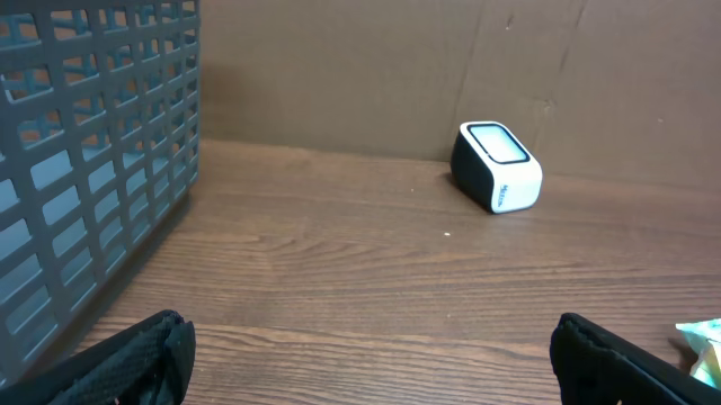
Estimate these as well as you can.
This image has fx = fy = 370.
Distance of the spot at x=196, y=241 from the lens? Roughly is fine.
15 inches.
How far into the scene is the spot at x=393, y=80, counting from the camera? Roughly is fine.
22 inches.
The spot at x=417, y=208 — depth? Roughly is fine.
19 inches.
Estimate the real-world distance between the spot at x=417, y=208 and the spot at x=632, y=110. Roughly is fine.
16 inches.
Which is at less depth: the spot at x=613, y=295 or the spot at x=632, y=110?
The spot at x=613, y=295.
